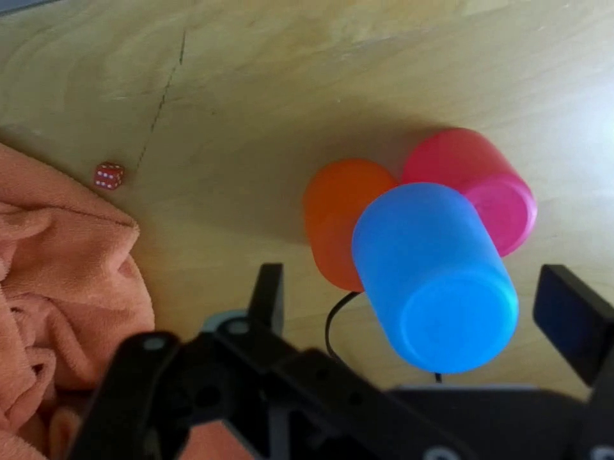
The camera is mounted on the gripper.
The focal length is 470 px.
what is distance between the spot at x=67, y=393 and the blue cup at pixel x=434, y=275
About 347 mm apart.
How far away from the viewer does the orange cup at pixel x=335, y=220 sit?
The camera is 273 mm from the orange cup at pixel x=335, y=220.
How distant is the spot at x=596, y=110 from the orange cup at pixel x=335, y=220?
It comes to 207 mm.
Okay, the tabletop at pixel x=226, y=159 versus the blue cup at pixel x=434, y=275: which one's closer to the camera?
The blue cup is closer.
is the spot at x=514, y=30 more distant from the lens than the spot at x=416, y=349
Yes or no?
yes
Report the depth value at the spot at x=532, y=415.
Looks like 87 mm.
